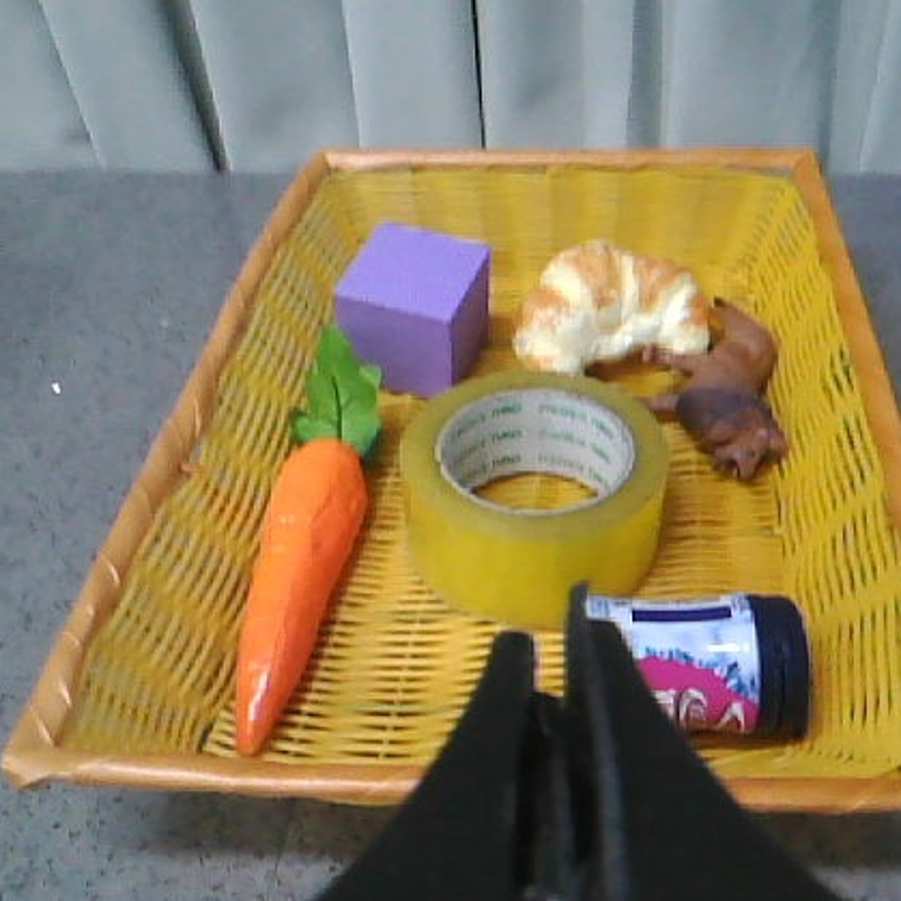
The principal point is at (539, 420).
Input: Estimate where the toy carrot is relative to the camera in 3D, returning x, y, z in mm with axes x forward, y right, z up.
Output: 436, -91, -32
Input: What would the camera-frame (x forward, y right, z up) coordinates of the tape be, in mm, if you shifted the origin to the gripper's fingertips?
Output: 282, -18, -22
